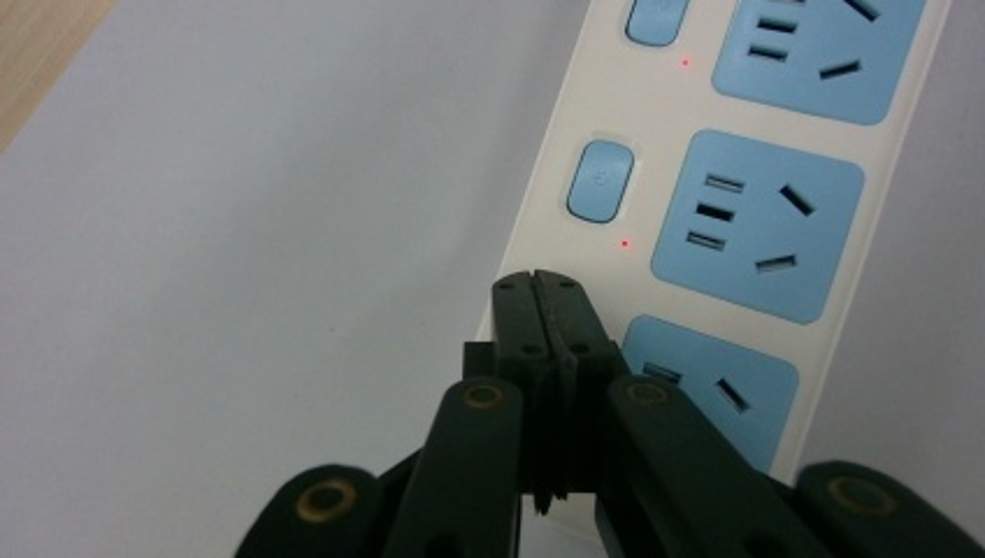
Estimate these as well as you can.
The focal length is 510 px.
- Estimate the blue switch's real width, not how big it looks in the image. Reply in plain English.
- Looks like 1.1 cm.
- From end to end, how long is the blue switch? Reply in plain English.
- Roughly 1.8 cm at its longest.
- Please tell me the depth of the strip as seen from the camera. Reply in plain English.
- 11.3 cm.
